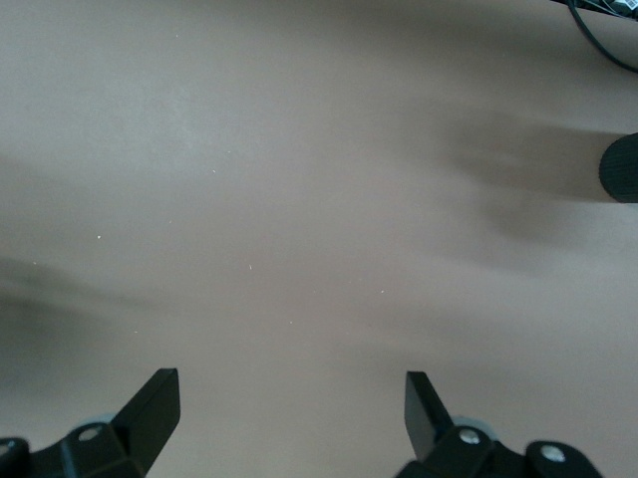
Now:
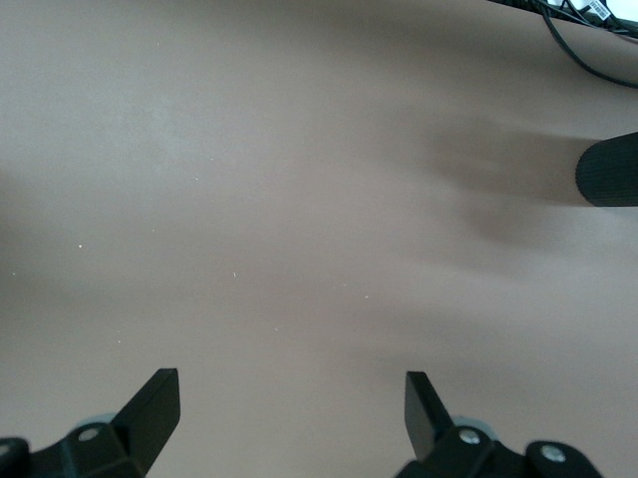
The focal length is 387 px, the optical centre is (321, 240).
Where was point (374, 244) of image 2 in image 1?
[390, 238]
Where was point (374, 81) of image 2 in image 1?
[393, 73]
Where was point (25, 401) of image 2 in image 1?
[45, 388]
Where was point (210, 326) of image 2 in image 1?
[225, 318]
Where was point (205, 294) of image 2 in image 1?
[221, 286]
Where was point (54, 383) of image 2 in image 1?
[72, 371]
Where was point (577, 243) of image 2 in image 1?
[599, 240]
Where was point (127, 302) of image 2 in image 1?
[143, 292]
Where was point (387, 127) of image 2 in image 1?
[405, 121]
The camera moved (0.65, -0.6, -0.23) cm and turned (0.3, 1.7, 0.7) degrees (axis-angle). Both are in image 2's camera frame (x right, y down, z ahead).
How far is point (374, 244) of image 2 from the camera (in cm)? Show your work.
Same point in image 1: (390, 238)
Lens distortion: small
Corrected for the turn = (390, 238) rotated by (-0.3, -1.7, -0.7) degrees = (378, 239)
Disparity in y = 239 - 244 = -5 px, too small to triangulate
Estimated depth ≈ 55.1 cm
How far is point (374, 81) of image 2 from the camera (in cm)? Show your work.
Same point in image 1: (393, 73)
Lens distortion: small
Corrected for the turn = (393, 73) rotated by (-0.3, -1.7, -0.7) degrees = (379, 75)
Disparity in y = 75 - 81 = -6 px, too small to triangulate
Estimated depth ≈ 53.0 cm
